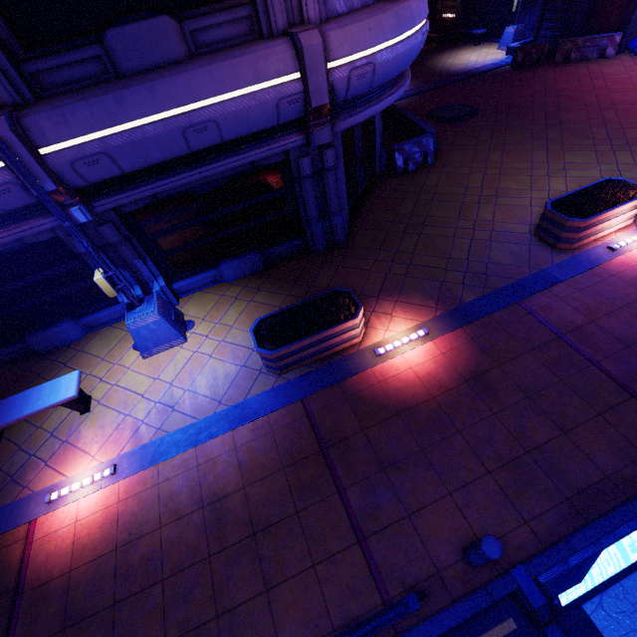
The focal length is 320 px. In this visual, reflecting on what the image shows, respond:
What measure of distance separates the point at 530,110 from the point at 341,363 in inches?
549

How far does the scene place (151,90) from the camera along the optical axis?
4.95 meters

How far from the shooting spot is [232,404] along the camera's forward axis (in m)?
6.29

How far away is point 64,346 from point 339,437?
24.6 ft

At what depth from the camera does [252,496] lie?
5.15 metres

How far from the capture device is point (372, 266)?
327 inches

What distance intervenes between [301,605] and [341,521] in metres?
1.10

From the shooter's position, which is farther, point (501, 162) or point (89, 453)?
point (501, 162)

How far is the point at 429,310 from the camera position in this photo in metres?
7.05

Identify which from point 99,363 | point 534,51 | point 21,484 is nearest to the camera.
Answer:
point 21,484

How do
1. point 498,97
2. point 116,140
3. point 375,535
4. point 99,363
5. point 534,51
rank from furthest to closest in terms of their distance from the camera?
point 534,51
point 498,97
point 99,363
point 116,140
point 375,535

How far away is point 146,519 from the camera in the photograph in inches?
204

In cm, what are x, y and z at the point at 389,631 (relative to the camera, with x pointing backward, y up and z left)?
(-390, -383, -87)

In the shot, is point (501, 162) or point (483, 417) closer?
point (483, 417)

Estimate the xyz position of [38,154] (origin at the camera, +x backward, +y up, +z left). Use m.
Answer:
(-4.83, 2.48, 4.25)

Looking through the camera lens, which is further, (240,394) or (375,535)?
(240,394)

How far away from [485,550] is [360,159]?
30.9 ft

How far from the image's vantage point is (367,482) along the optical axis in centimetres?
501

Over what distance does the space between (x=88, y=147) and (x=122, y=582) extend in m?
6.61

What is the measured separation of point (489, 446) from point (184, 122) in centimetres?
722

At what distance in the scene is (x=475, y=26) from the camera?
21.8m

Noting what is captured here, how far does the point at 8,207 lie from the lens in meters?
5.32

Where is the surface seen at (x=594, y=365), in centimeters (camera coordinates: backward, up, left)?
(-565, -84, -490)
